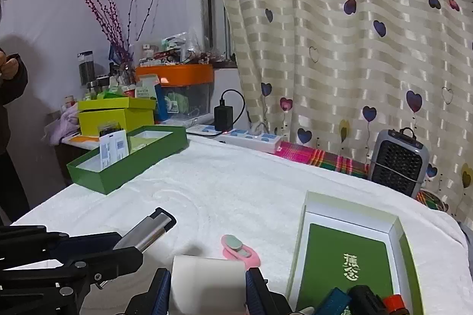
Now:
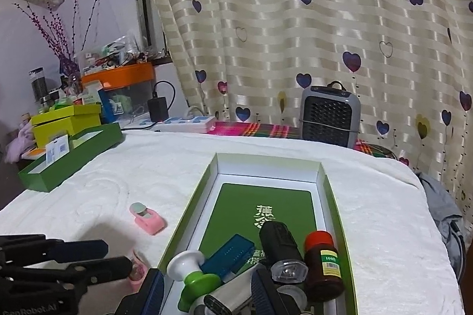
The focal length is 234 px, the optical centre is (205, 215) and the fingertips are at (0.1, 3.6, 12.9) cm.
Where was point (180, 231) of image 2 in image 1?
[291, 281]
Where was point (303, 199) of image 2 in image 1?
[379, 250]
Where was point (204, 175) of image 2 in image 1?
[303, 217]
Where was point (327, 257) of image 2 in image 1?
out of view
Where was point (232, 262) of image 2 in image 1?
out of view
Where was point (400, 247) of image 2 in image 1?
[450, 306]
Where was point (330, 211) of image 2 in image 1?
[406, 270]
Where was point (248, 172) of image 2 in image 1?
[333, 214]
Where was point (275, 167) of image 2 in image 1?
[358, 214]
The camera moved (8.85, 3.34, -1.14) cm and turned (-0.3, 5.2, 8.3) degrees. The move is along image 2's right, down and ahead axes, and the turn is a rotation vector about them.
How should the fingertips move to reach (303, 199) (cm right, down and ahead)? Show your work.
In image 1: (379, 250)
Lens distortion: too large to triangulate
Estimated depth ≈ 26.9 cm
Right of the camera ≈ 12.0 cm
Down from the camera ≈ -2.0 cm
Offset = (right, down, depth) − fingertips = (12.0, -2.0, 26.9) − (0.1, 3.6, 12.9) = (11.9, -5.6, 14.0) cm
Would the fingertips close on that exact spot? no
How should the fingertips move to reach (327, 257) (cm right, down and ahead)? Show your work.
In image 1: out of view, so can't triangulate
Estimated depth ≈ 16.0 cm
Right of the camera ≈ 9.3 cm
Down from the camera ≈ 3.2 cm
Offset = (right, down, depth) − fingertips = (9.3, 3.2, 16.0) − (0.1, 3.6, 12.9) = (9.2, -0.4, 3.1) cm
Would the fingertips close on that exact spot? no
